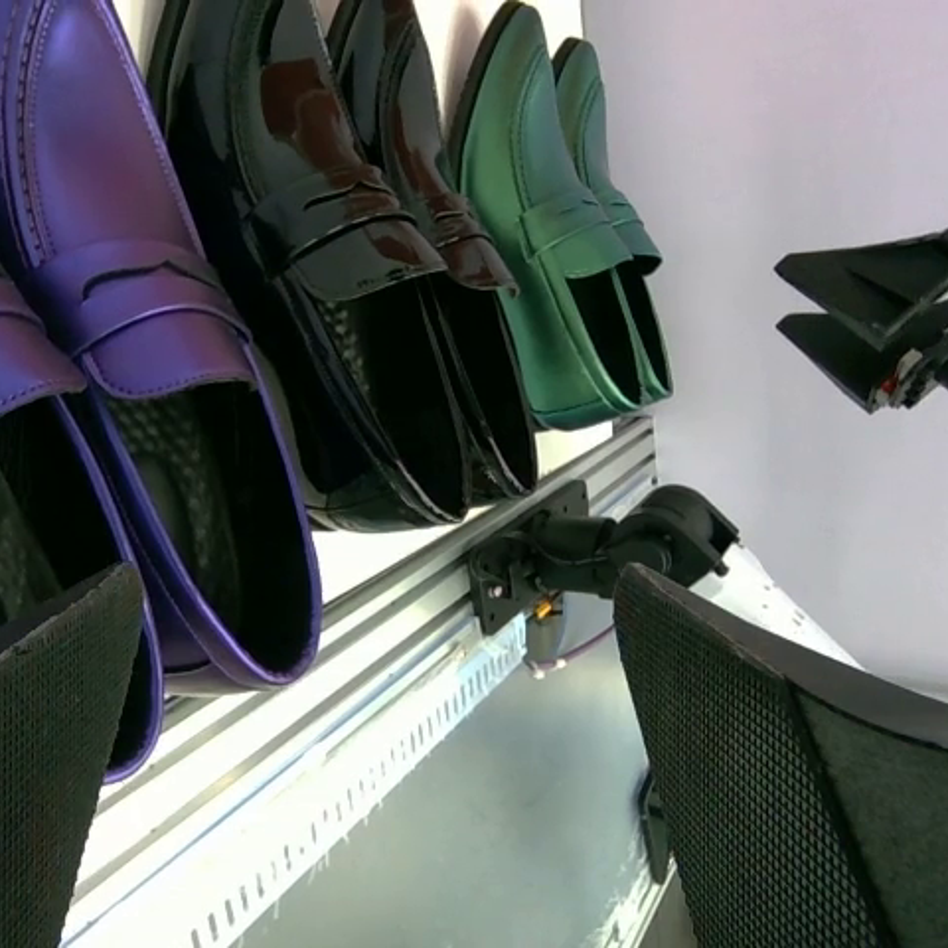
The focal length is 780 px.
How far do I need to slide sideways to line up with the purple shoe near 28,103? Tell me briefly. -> Should be 11.3 cm left.
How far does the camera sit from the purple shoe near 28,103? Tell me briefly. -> About 24.8 cm.
